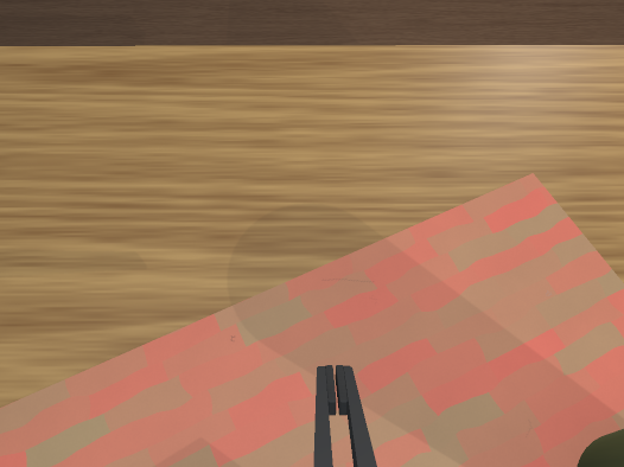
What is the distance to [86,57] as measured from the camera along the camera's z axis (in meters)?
0.290

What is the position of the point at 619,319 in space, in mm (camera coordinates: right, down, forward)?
(144, 40, 226)

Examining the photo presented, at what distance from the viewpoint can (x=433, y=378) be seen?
211mm

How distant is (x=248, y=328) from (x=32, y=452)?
10.1 centimetres

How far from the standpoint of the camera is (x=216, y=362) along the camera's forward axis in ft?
0.691

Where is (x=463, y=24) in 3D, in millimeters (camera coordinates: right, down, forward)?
(380, -527, 1206)

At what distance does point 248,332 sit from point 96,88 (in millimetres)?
177

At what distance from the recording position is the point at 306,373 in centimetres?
21.0

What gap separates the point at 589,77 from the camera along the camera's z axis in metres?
0.294

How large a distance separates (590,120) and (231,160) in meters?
0.208

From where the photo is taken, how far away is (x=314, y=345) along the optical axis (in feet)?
0.706

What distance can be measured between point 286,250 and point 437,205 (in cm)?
8.3

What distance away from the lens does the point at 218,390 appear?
8.08 inches

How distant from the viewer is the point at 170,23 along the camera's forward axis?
118.1 cm

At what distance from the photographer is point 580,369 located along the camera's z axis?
0.215 metres

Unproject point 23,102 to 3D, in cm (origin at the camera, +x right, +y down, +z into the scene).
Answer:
(-17.0, -7.7, 27.3)
